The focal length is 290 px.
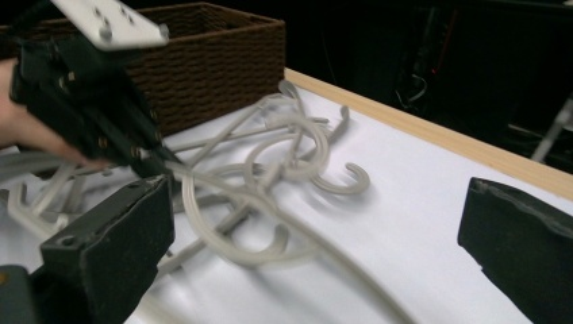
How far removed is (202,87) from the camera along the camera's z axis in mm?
416

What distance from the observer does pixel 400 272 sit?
24.2cm

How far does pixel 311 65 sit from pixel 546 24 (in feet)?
3.122

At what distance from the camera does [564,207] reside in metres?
0.299

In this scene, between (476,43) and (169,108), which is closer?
(169,108)

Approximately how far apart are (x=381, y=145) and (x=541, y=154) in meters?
1.455

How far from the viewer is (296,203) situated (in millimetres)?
308

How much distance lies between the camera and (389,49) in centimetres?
131.9

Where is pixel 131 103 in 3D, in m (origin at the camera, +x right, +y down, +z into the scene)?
(-0.129, -0.049, 0.245)

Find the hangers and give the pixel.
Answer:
(291,155)

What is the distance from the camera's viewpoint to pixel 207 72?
413mm

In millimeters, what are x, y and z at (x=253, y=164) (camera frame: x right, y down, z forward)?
(-38, 3, 343)

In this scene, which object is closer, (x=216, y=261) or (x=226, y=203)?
(x=216, y=261)

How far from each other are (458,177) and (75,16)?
0.381 metres

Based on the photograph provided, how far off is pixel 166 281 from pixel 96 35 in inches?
7.39

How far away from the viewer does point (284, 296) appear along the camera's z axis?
22.7 centimetres

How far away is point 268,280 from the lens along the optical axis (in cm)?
23.8

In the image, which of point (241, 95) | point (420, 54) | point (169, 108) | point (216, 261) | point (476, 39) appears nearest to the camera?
point (216, 261)
